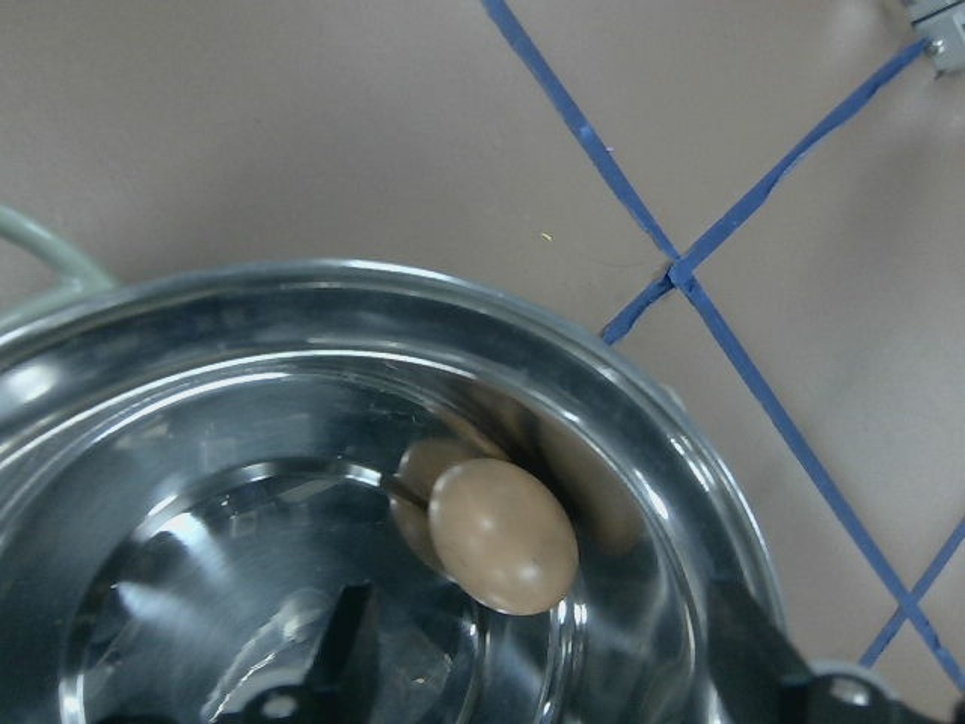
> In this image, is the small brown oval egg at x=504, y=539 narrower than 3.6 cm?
No.
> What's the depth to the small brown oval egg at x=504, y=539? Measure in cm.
About 21.9 cm from the camera.
